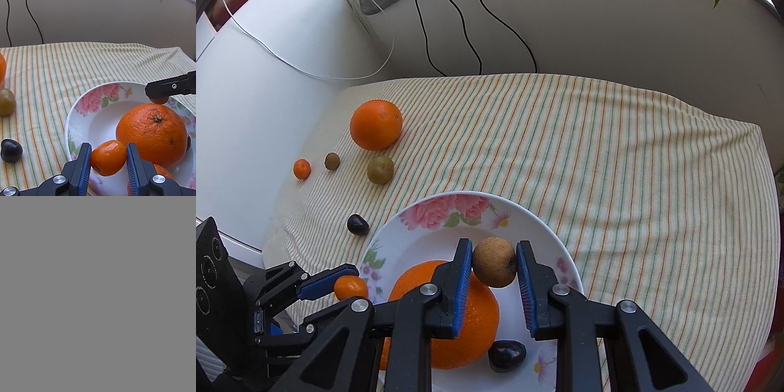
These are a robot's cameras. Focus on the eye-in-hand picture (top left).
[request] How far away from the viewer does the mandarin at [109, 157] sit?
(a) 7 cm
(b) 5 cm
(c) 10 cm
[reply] c
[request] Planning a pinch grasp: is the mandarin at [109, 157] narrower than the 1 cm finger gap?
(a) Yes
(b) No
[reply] b
